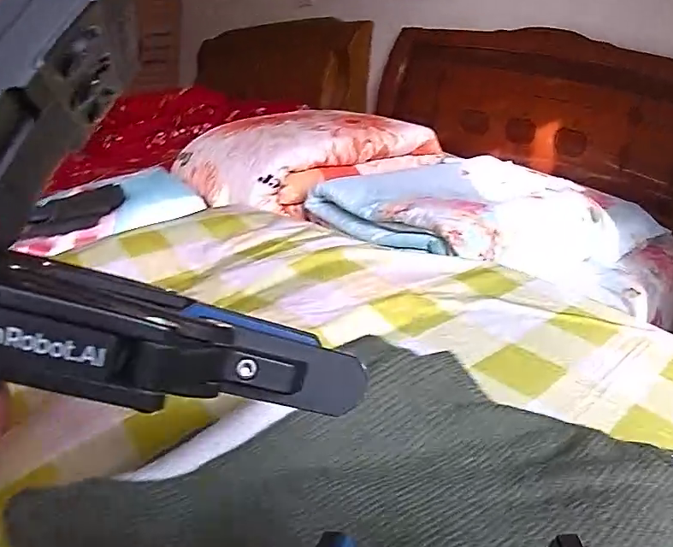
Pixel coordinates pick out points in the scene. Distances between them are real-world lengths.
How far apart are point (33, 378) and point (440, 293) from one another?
419 mm

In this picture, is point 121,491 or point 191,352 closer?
point 191,352

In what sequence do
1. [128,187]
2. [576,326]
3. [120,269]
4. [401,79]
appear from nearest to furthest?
[576,326] < [120,269] < [128,187] < [401,79]

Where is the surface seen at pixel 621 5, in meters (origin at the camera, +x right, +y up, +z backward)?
(0.903, 1.024, -1.504)

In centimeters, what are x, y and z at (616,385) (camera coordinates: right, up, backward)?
(20.8, -7.8, -34.7)

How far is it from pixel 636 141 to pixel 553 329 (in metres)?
1.41

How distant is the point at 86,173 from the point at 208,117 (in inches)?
30.68

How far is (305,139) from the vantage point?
4.387 ft

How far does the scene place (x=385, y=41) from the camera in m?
2.39

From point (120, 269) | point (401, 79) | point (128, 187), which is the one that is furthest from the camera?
point (401, 79)

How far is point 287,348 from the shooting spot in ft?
0.51

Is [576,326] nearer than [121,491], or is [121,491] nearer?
[121,491]

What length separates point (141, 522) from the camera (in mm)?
180

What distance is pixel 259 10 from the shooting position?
3.15 m

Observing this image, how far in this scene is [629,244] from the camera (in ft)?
4.07

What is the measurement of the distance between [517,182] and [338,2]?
1896 mm

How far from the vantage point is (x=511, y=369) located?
369mm

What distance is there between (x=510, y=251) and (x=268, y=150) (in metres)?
0.67

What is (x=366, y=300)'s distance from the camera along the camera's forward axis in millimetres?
465

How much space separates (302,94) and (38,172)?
271.6cm

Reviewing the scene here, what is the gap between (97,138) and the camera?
2.24 meters

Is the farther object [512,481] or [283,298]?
[283,298]

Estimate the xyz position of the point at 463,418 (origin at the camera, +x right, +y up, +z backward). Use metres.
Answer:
(0.061, -0.070, -0.242)
